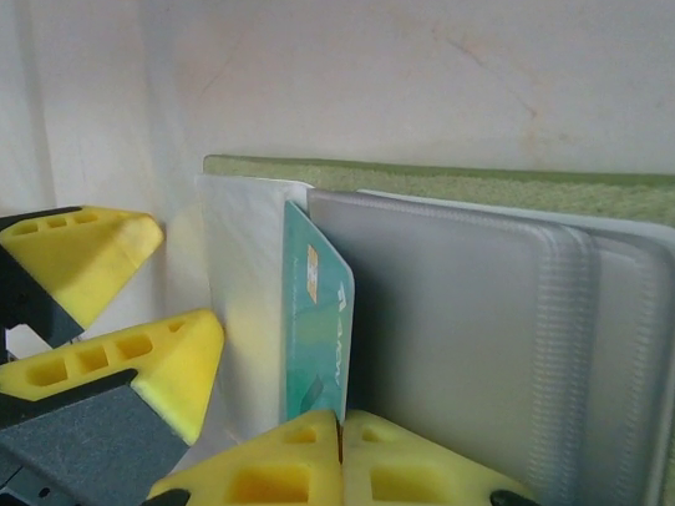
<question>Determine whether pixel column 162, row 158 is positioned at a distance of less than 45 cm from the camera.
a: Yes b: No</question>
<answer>a</answer>
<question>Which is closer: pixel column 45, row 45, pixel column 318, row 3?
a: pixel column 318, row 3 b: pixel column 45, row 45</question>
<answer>a</answer>
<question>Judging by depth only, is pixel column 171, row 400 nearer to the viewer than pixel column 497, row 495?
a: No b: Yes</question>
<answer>a</answer>
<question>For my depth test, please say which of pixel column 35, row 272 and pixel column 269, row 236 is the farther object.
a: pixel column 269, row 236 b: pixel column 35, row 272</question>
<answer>b</answer>
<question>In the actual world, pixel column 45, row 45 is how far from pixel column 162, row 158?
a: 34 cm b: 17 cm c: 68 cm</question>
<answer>a</answer>
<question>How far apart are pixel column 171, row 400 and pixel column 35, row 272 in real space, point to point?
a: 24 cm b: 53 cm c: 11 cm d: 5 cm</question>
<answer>c</answer>
